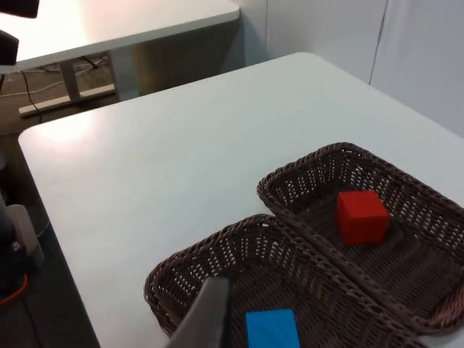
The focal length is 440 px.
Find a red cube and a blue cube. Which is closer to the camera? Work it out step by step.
Red cube: at (361, 214), depth ≈ 54.9 cm
Blue cube: at (272, 328), depth ≈ 43.7 cm
Comparison: 43.7 < 54.9
Answer: blue cube
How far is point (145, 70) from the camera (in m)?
1.572
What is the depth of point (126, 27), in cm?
119.0
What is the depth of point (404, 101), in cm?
88.3
